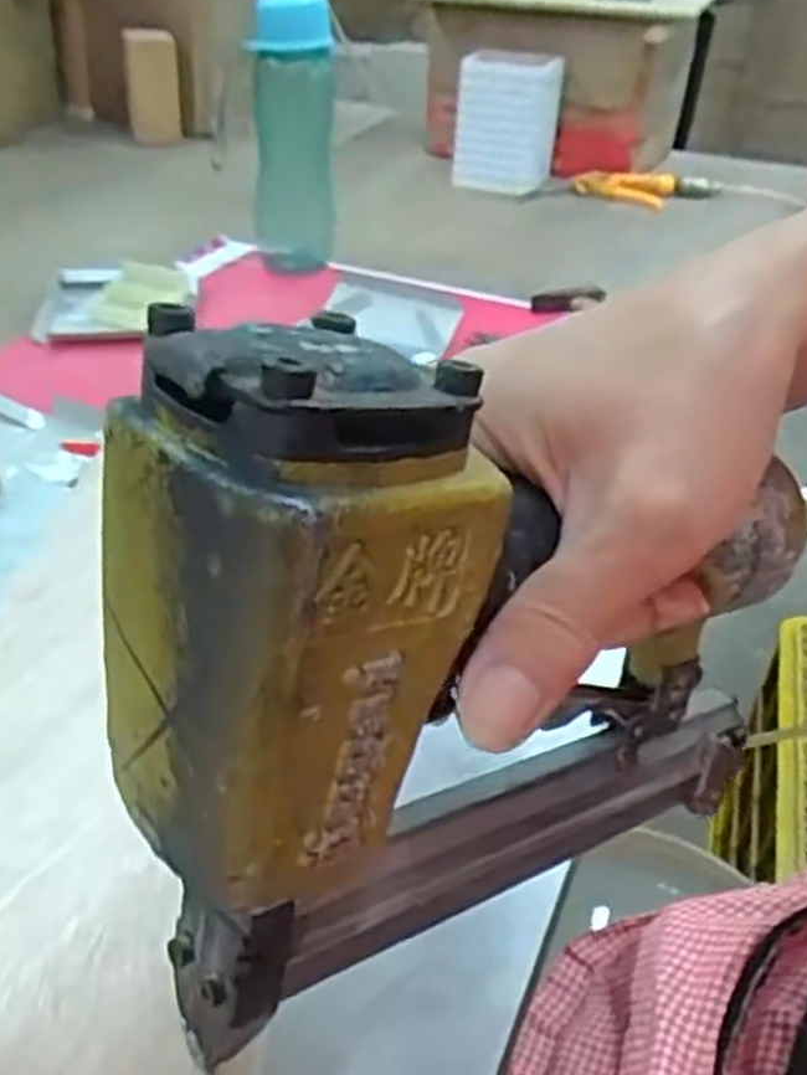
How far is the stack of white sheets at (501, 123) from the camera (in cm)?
126.8
